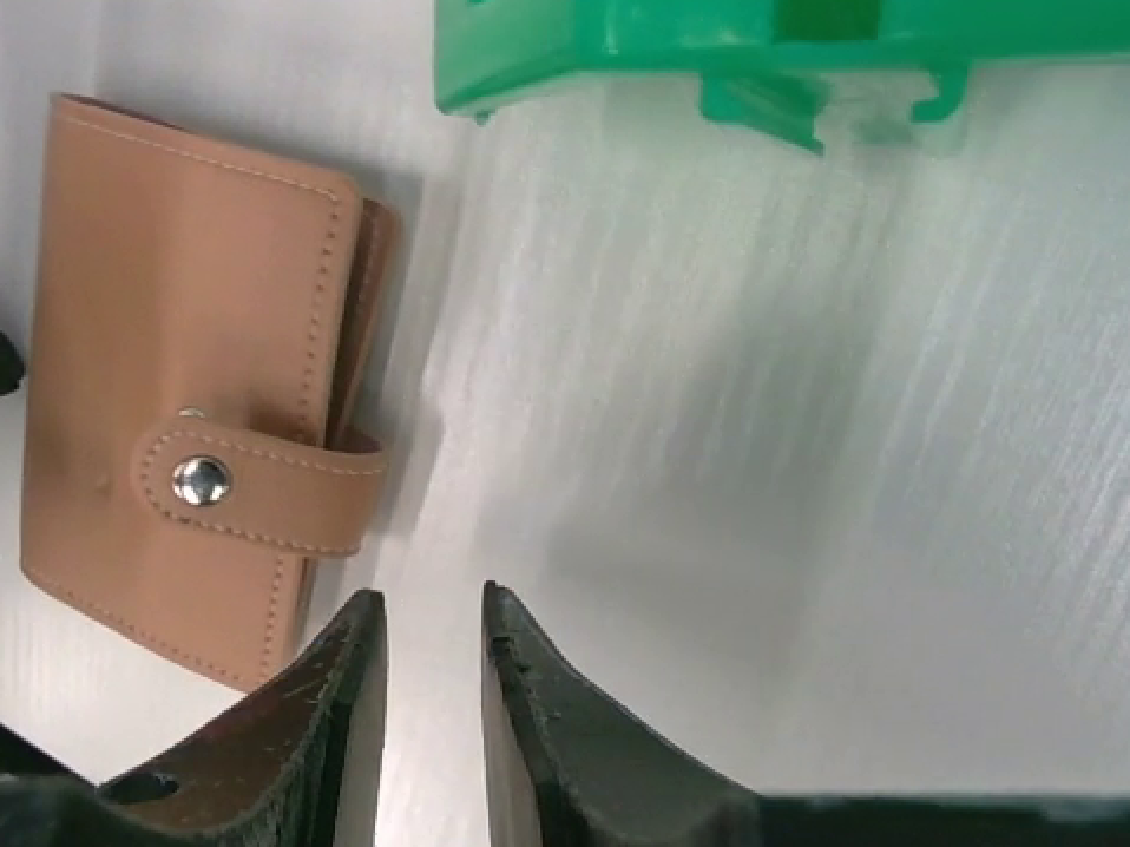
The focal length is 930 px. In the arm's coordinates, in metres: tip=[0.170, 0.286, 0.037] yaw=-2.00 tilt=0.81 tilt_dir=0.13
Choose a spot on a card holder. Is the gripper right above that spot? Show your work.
Card holder: pixel (199, 468)
Spot straight below the gripper: (507, 564)
Offset right in the image ~ -0.045 m
Offset up in the image ~ 0.019 m
Image right, in the arm's axes = (cos(yaw), sin(yaw)) = (cos(-2.00), sin(-2.00)) = (-0.416, -0.909)
Image up, in the arm's axes = (-sin(yaw), cos(yaw)) = (0.909, -0.416)
Move = offset right * image right + offset up * image up = -0.045 * (-0.416, -0.909) + 0.019 * (0.909, -0.416) = (0.036, 0.033) m
New position = tip + move = (0.170, 0.286) + (0.036, 0.033) = (0.206, 0.319) m
Length of the move = sqrt(0.036**2 + 0.033**2) = 0.049 m
Lined up (within 0.02 m)? 0.049 >= 0.02, so no
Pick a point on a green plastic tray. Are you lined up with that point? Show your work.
Green plastic tray: pixel (765, 3)
Spot straight below the gripper: (507, 564)
Offset right in the image ~ 0.057 m
Offset up in the image ~ 0.070 m
Image right, in the arm's axes = (cos(yaw), sin(yaw)) = (cos(-2.00), sin(-2.00)) = (-0.416, -0.909)
Image up, in the arm's axes = (-sin(yaw), cos(yaw)) = (0.909, -0.416)
Move = offset right * image right + offset up * image up = 0.057 * (-0.416, -0.909) + 0.070 * (0.909, -0.416) = (0.040, -0.081) m
New position = tip + move = (0.170, 0.286) + (0.040, -0.081) = (0.210, 0.205) m
Length of the move = sqrt(0.040**2 + (-0.081)**2) = 0.090 m
Lined up (within 0.02 m)? 0.090 >= 0.02, so no
